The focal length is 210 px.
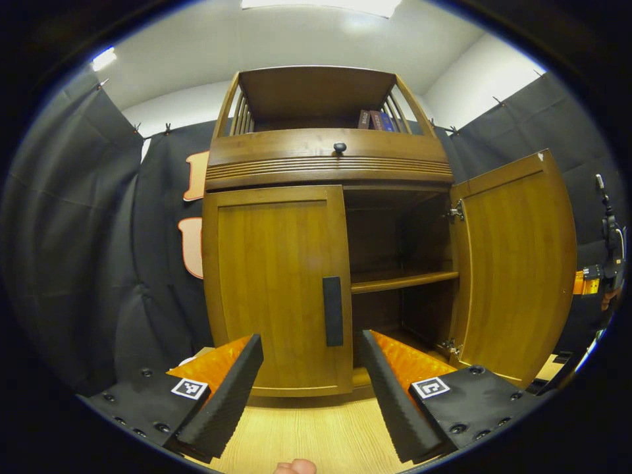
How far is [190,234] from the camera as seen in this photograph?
2.769ft

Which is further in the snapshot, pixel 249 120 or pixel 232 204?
pixel 249 120

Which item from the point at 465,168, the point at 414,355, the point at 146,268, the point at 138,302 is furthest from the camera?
the point at 465,168

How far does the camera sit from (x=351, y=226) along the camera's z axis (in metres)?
0.739

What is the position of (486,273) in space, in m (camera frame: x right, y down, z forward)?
(0.330, 0.077, 0.302)

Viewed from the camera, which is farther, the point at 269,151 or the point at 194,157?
the point at 194,157

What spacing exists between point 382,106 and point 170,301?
1.445 m

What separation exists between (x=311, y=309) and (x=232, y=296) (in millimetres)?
148

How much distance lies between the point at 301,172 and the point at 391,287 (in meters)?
0.313

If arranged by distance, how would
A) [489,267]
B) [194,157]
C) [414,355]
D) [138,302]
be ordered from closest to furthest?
[414,355], [489,267], [138,302], [194,157]

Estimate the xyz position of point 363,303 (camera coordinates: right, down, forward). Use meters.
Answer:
(0.178, 0.282, 0.743)

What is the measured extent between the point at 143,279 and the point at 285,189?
2.845ft

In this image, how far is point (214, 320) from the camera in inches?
13.24

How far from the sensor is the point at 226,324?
1.118 feet

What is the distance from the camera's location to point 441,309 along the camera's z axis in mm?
470

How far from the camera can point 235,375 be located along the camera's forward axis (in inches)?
3.17

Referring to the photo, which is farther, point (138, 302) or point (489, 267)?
point (138, 302)

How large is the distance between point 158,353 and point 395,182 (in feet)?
3.976

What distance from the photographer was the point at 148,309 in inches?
27.15

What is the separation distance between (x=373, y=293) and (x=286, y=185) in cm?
57.0

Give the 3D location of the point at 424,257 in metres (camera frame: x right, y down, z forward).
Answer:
(0.329, 0.069, 0.573)

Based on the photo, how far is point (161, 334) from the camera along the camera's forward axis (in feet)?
2.320

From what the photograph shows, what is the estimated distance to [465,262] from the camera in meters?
0.369
